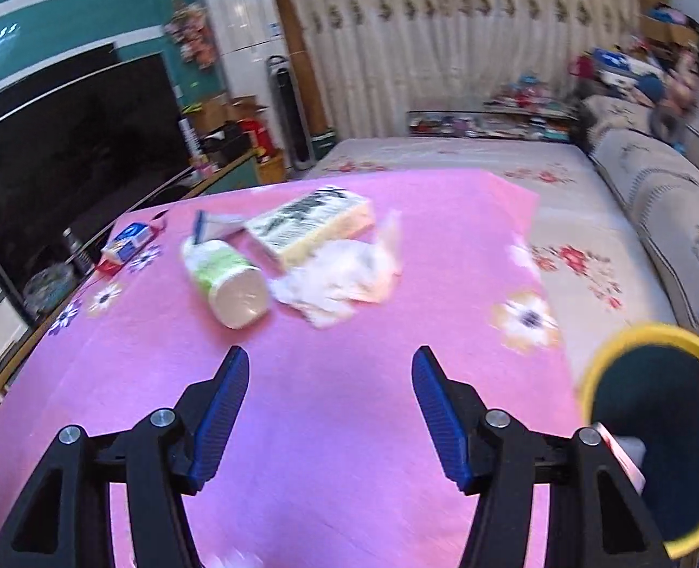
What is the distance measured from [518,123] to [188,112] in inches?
89.48

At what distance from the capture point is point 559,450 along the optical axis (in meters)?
0.067

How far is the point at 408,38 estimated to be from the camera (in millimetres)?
2108

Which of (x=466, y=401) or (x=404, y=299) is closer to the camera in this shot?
(x=466, y=401)

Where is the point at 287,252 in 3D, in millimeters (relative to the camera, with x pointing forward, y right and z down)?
(316, -59, -30)

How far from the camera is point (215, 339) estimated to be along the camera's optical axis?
0.908 ft

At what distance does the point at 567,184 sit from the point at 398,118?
163.1 cm

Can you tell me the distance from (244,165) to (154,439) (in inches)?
88.44

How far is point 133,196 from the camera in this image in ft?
5.247

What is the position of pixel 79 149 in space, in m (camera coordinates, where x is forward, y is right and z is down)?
(1.202, -1.395, -0.690)

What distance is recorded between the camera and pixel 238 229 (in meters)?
0.397

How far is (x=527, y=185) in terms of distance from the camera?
144.5 centimetres

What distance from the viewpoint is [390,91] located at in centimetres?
243.7

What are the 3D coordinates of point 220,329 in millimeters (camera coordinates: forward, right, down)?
(287, -117, 42)

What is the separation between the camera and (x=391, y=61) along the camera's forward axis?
7.439 feet

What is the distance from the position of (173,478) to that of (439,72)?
2919 millimetres

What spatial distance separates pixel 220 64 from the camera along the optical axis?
2.087 meters

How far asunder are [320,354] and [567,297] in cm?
94.8

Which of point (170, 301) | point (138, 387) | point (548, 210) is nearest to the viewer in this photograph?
point (138, 387)

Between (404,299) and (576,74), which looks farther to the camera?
(576,74)

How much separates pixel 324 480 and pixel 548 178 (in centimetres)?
180.5

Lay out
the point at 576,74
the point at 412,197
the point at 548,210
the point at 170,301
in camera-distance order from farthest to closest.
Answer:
the point at 576,74, the point at 548,210, the point at 412,197, the point at 170,301
